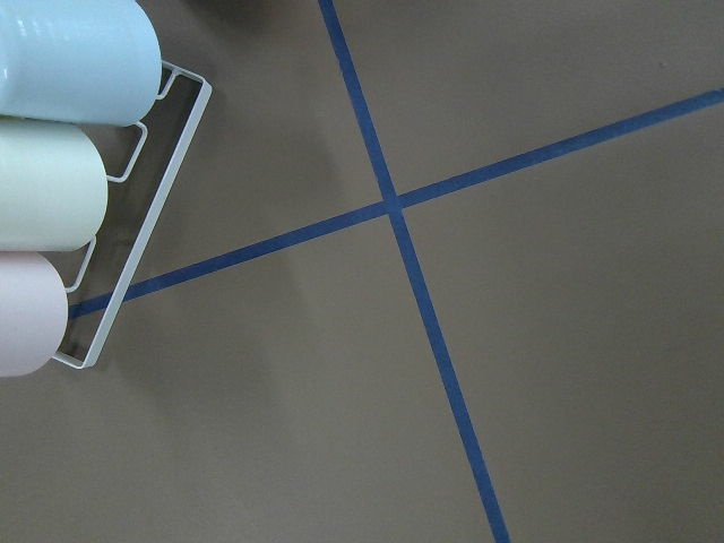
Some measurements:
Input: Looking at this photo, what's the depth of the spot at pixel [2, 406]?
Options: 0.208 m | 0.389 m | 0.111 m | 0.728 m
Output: 0.389 m
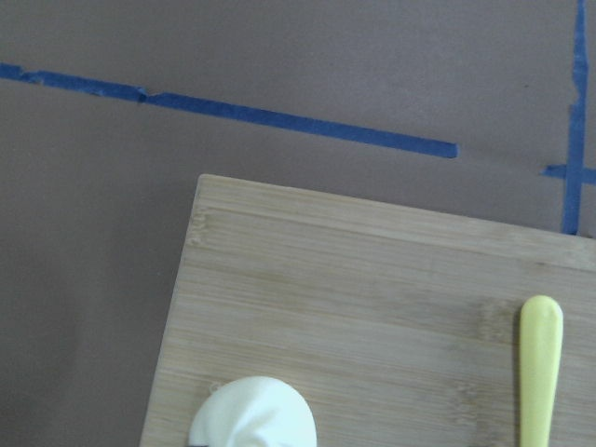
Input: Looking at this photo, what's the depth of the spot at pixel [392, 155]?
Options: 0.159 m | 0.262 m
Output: 0.262 m
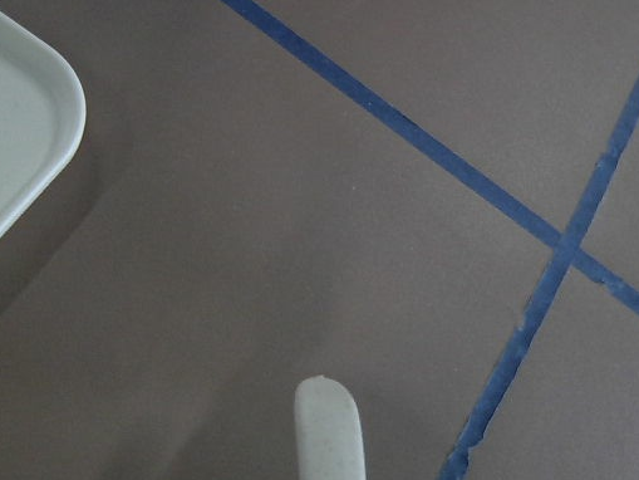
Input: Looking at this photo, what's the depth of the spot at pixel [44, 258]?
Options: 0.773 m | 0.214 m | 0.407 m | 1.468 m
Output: 0.214 m
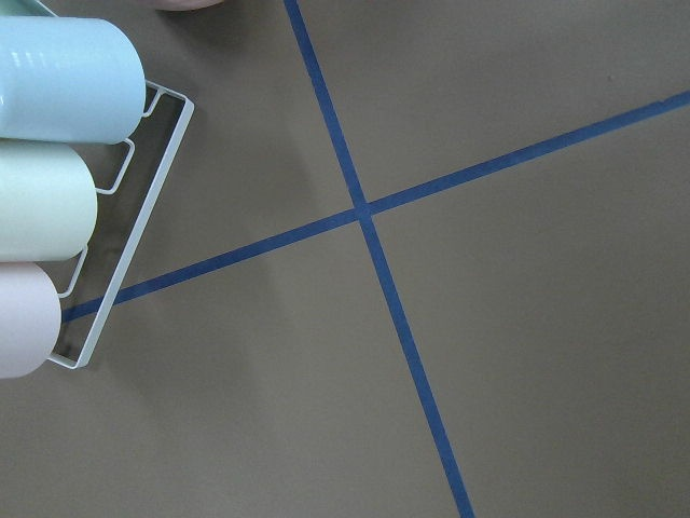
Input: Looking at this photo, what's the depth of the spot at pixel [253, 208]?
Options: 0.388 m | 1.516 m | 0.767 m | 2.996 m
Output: 0.388 m
